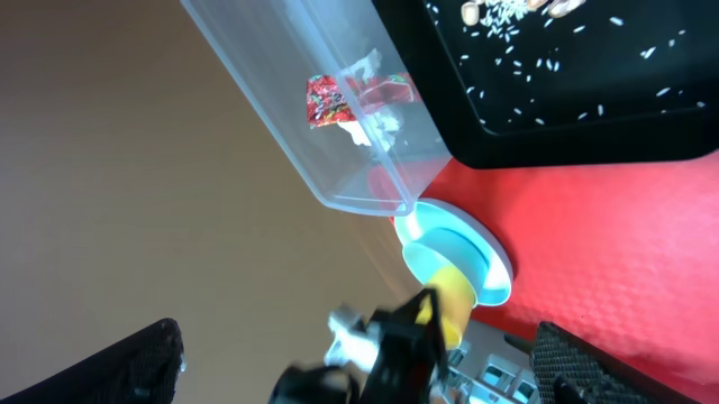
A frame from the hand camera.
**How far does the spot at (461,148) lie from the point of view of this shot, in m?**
0.327

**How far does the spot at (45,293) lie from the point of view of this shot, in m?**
0.510

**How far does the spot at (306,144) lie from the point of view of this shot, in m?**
0.442

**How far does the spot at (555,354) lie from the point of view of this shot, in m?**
0.083

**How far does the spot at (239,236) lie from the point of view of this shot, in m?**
0.645

